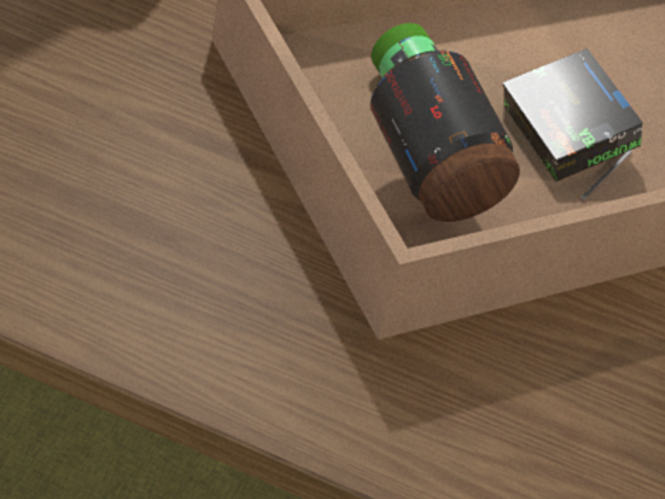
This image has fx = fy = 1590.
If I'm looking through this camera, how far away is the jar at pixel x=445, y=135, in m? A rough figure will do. 1.03
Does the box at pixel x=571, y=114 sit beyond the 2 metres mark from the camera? No
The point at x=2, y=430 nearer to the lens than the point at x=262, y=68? No
